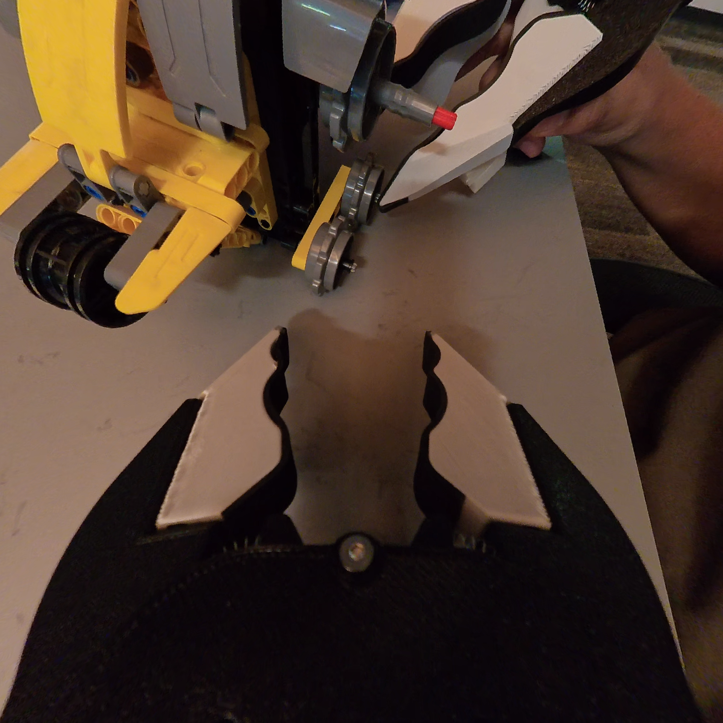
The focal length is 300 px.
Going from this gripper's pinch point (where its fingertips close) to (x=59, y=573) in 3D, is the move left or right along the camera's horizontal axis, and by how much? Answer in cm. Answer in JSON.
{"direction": "left", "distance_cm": 5.2}

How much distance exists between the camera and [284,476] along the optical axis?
0.231 ft

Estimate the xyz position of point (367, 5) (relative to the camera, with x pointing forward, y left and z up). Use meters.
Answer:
(0.070, -0.001, 0.082)

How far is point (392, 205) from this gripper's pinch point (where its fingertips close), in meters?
0.070

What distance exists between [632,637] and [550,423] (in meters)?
0.138

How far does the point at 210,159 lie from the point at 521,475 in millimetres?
130

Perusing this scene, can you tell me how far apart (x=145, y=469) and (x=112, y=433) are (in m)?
0.092

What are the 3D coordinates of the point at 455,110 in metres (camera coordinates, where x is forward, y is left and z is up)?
(0.134, -0.042, 0.111)

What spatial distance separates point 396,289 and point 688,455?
7.17 inches

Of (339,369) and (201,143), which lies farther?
(339,369)

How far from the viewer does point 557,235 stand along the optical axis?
0.211m

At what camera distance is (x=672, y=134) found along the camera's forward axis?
0.200m

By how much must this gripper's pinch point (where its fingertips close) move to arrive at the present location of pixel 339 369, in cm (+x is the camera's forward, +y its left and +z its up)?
(0.9, 1.2, -1.9)

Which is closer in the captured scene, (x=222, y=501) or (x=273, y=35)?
(x=222, y=501)

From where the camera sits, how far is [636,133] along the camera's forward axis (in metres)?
0.200

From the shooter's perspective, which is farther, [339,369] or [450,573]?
[339,369]

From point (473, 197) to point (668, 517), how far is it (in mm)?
220

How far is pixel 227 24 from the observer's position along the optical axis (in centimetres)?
6.7

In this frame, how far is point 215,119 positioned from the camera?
0.085 metres

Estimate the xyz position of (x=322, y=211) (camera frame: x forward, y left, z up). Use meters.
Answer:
(0.157, 0.020, 0.077)

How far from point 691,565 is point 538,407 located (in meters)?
0.100

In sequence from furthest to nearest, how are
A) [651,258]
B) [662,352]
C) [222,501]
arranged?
[651,258]
[662,352]
[222,501]

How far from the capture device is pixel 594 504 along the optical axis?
64mm

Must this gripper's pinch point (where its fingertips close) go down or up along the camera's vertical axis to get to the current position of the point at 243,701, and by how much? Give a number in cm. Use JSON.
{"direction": "down", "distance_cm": 5.7}

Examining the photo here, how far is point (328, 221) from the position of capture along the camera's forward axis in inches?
6.19

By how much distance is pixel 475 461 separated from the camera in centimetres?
7.3

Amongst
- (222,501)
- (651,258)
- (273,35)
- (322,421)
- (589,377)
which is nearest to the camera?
(222,501)
